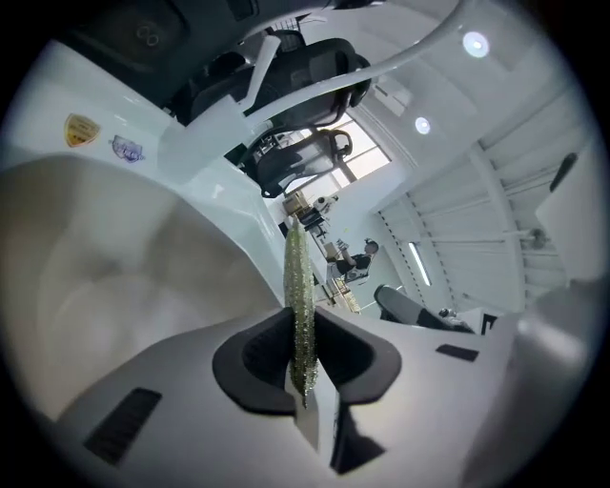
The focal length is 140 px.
Operator: Which is nearer to us in this shot, the spot at pixel 267,134 or the spot at pixel 310,326?
Robot: The closer one is the spot at pixel 310,326.
Operator: Is the spot at pixel 229,310 farther from the camera than the spot at pixel 179,164, or is it the other way around?
Robot: The spot at pixel 229,310 is deeper.
Operator: Which one is less deep in the scene, the spot at pixel 348,126 or the spot at pixel 213,185?
Robot: The closer one is the spot at pixel 213,185.
Operator: From the camera, how far is the spot at pixel 406,206, in mm?
Robot: 2795 millimetres from the camera.
Operator: What is the direct line distance between the spot at pixel 348,126 and the spot at pixel 179,164, in mm?
Robot: About 6513 millimetres, straight-line.
